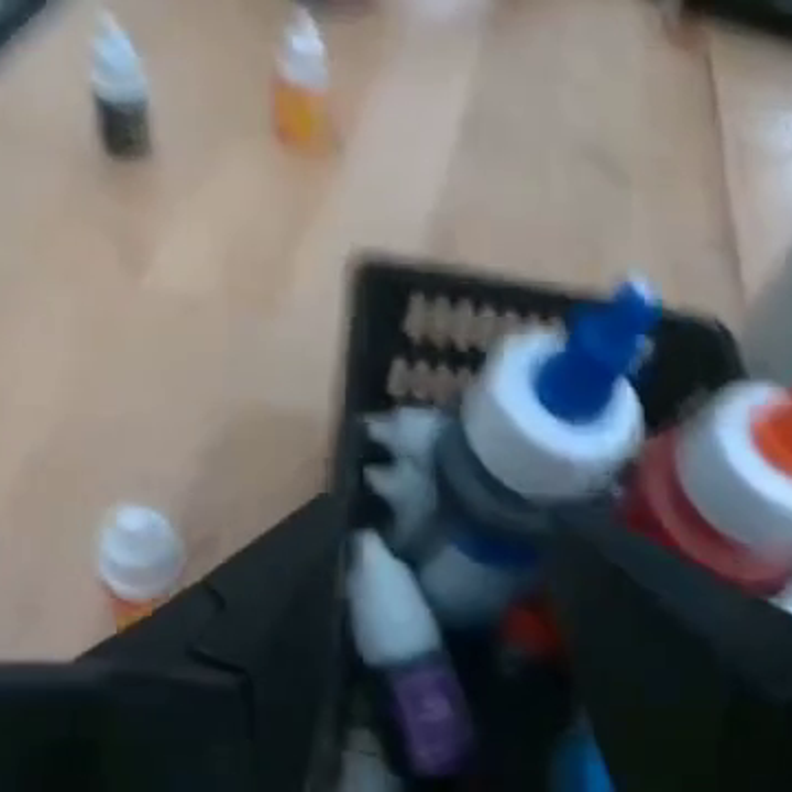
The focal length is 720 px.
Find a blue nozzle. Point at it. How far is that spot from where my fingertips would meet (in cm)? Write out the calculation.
Where the fingertips would meet: pixel (461, 522), depth ≈ 10.9 cm
Blue nozzle: pixel (577, 377), depth ≈ 11.8 cm
Forward = object depth - fingertip depth = 11.8 - 10.9 = 0.9 cm
Right of the fingertips ≈ 2.0 cm
Down from the fingertips ≈ -2.2 cm
Distance = √(forward² + right² + down²) = √(0.9² + 2.0² + (-2.2)²) = 3.1 cm
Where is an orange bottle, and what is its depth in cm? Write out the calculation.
Pixel: (302, 69)
Edge pixels: (275, 82), (328, 79)
Size in the image = √((328 - 275)² + (82 - 79)²) = 53 px
Actual size ≈ 2.1 cm
Depth = focal length × actual size / size in the image = 720 × 2.1 / 53 = 28.5 cm
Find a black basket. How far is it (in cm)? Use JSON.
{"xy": [430, 309], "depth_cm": 20.0}
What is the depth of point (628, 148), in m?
0.356
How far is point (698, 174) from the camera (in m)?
0.354
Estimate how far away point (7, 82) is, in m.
0.290
